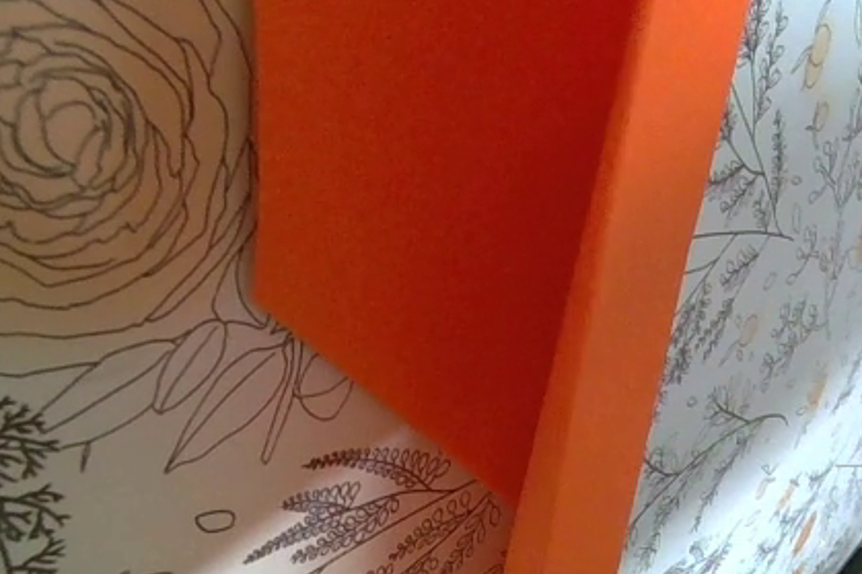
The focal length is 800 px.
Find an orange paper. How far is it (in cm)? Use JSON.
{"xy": [498, 62], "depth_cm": 6.3}
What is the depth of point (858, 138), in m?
0.221
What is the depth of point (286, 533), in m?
0.104
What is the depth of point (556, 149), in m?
0.063
